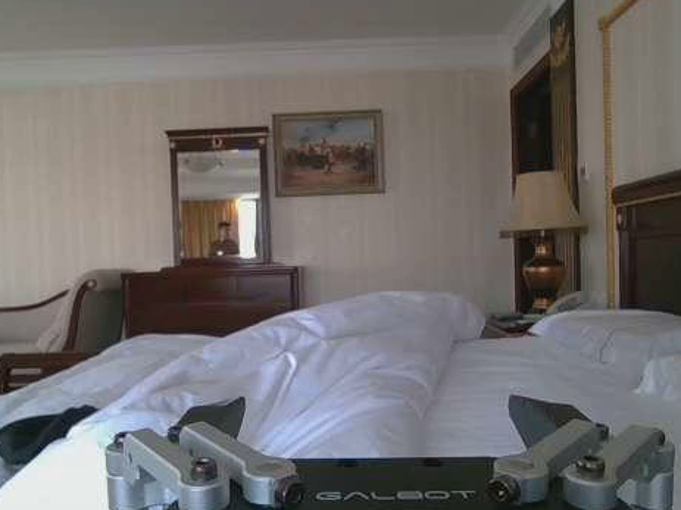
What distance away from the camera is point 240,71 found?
13.970 feet

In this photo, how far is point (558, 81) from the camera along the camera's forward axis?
3.26 meters

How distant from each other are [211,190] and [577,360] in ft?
10.03

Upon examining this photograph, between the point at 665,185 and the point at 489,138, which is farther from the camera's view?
the point at 489,138

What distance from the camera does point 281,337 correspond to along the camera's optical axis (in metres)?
0.96

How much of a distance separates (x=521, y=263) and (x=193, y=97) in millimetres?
2643

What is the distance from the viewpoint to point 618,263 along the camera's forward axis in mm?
2472

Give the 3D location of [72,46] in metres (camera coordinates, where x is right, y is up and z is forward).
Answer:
(-1.877, 1.464, 4.120)

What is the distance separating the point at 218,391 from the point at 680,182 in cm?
187.2

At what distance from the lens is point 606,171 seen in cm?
268.2

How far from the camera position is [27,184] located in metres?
4.26

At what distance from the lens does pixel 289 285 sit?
149.09 inches

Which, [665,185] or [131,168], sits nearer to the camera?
[665,185]

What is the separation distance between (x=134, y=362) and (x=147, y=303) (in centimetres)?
215.8

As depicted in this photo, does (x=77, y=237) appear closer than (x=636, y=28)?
No

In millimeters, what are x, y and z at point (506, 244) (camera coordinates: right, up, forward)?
(1216, 73, 4227)

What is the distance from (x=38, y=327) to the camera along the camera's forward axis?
13.614 ft
